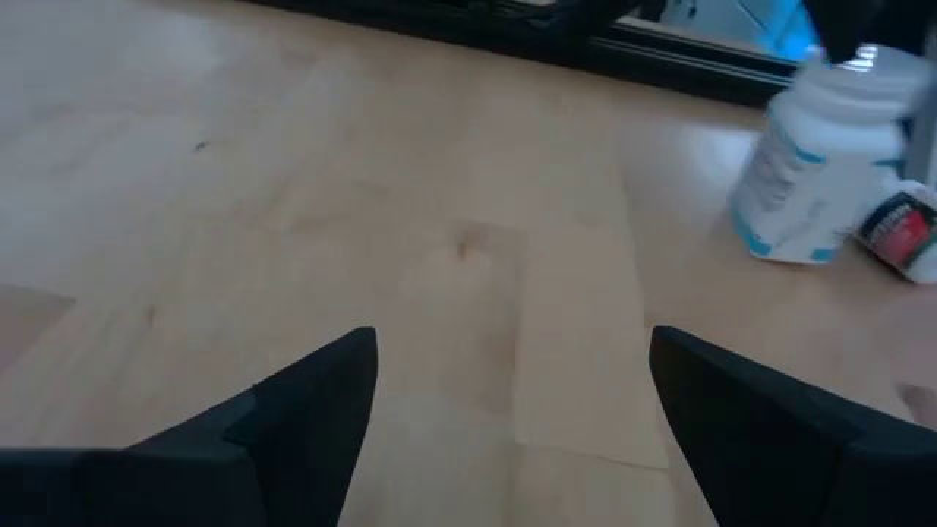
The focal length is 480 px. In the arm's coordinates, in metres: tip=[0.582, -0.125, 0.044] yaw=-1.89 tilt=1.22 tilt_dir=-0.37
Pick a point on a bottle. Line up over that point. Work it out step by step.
Bottle: pixel (830, 144)
Where the gripper would land: (485, 441)
Error right in the image ~ 0.126 m
Error up in the image ~ 0.100 m
Image right, in the arm's axes = (cos(yaw), sin(yaw)) = (cos(-1.89), sin(-1.89)) = (-0.314, -0.949)
Image up, in the arm's axes = (-sin(yaw), cos(yaw)) = (0.949, -0.314)
Move = error right * image right + error up * image up = 0.126 * (-0.314, -0.949) + 0.100 * (0.949, -0.314) = (0.055, -0.151) m
Target = tip + move = (0.582, -0.125) + (0.055, -0.151) = (0.637, -0.276) m
Distance to move = sqrt(0.055**2 + (-0.151)**2) = 0.161 m
Lined up to begin with (within 0.02 m)? 0.161 >= 0.02, so no
